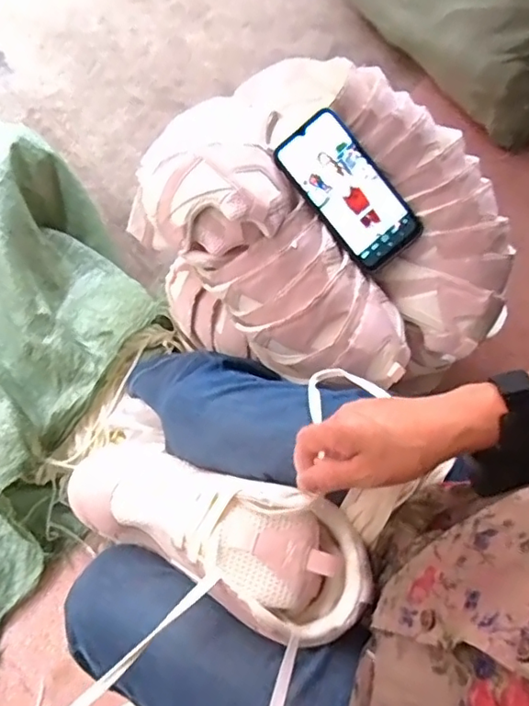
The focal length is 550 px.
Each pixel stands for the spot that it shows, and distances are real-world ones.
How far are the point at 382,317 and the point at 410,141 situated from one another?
18.6cm

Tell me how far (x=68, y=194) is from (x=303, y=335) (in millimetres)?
551

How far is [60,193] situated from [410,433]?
75.0 centimetres

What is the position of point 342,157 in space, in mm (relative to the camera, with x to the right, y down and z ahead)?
(81, -203, 577)

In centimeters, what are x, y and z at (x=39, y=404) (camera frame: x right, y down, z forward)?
(-33.3, 7.7, 82.2)

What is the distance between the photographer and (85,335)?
83.3cm

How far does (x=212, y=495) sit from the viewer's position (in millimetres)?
434

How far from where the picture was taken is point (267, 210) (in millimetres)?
539

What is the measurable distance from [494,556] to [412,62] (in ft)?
3.759

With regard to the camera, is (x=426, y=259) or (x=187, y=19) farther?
(x=187, y=19)

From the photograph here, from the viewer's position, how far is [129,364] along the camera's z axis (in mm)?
824

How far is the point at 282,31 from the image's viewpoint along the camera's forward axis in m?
1.231

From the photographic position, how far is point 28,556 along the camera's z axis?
2.781 ft

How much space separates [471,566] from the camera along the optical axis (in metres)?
0.326

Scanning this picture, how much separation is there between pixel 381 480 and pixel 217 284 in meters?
0.310

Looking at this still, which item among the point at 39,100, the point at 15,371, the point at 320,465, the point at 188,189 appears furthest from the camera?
the point at 39,100

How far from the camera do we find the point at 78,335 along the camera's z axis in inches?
33.00

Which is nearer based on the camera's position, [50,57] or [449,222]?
[449,222]

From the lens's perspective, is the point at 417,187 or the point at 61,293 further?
the point at 61,293

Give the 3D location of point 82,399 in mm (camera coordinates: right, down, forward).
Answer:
(-264, 67, 802)

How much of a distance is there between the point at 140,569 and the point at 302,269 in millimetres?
315

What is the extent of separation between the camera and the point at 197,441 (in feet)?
1.577

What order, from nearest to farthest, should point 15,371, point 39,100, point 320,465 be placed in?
point 320,465 → point 15,371 → point 39,100
